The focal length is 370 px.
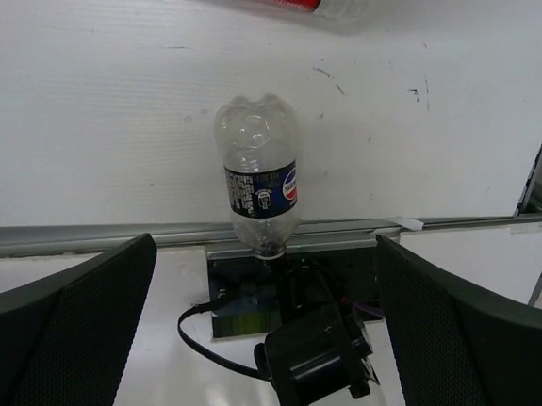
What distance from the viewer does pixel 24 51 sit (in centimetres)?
26.9

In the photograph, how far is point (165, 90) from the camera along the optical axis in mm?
294

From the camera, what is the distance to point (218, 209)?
35.1 cm

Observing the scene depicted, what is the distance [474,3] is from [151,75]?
264mm

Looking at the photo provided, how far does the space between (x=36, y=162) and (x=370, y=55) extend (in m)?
0.291

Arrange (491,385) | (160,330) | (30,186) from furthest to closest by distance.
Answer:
1. (160,330)
2. (30,186)
3. (491,385)

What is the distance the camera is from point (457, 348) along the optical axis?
7.9cm

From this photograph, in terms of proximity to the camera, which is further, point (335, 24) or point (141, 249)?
point (335, 24)

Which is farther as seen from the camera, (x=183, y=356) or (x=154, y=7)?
(x=183, y=356)

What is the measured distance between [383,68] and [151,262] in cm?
25.2

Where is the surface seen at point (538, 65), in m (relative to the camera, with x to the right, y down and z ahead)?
(0.240, -0.123, 0.321)

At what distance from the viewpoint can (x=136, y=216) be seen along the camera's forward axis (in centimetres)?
34.3

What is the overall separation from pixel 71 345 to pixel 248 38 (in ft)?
0.829

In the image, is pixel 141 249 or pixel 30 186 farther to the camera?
pixel 30 186

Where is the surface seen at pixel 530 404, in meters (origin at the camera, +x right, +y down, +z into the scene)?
(0.043, 0.034, 0.060)

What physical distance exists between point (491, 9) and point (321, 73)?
148mm

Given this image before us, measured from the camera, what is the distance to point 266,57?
0.956ft

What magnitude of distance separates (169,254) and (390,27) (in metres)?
0.284

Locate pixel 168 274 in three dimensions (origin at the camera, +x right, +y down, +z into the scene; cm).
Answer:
(-10.4, 7.3, 37.7)

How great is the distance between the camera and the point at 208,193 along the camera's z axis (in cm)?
34.1

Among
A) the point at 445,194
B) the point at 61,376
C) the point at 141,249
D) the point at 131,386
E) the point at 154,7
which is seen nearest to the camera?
the point at 61,376

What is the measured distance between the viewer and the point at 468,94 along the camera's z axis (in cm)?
32.6

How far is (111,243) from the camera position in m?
0.355
